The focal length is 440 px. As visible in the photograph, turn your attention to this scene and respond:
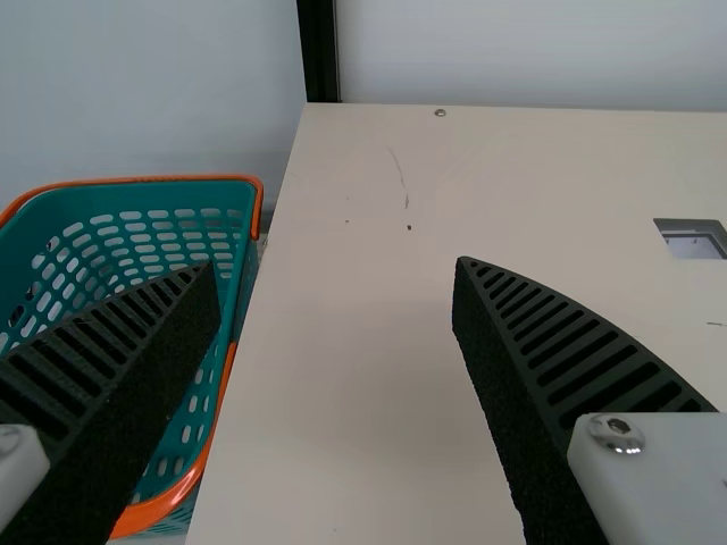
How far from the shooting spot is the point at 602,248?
39.3cm

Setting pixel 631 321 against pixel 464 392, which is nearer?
pixel 464 392

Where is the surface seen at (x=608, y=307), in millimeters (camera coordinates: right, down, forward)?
(195, 33, 350)

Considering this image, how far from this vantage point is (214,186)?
535 mm

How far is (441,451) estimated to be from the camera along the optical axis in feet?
0.917

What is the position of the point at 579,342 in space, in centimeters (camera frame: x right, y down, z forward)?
(4.4, 1.6, 9.0)

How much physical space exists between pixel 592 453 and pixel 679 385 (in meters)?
0.029

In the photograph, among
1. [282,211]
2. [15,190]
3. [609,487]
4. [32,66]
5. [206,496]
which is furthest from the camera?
[15,190]

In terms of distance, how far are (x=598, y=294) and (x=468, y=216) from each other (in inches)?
5.15

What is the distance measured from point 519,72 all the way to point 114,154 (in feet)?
1.987

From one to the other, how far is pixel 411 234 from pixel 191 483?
259 mm

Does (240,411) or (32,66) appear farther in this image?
(32,66)

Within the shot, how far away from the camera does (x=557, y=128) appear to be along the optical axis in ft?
1.705

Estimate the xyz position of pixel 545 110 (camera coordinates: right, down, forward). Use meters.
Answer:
(0.227, -0.193, 0.549)

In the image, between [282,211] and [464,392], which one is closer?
[464,392]

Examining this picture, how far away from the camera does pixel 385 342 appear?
0.332 metres

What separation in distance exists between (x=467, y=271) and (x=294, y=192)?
1.131ft

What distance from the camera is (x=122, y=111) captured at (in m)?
0.628

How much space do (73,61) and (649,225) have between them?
708mm

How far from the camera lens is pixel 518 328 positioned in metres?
0.098

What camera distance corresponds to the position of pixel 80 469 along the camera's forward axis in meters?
0.074

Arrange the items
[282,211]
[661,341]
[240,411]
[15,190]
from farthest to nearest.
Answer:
[15,190], [282,211], [661,341], [240,411]

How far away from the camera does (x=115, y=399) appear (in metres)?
0.083
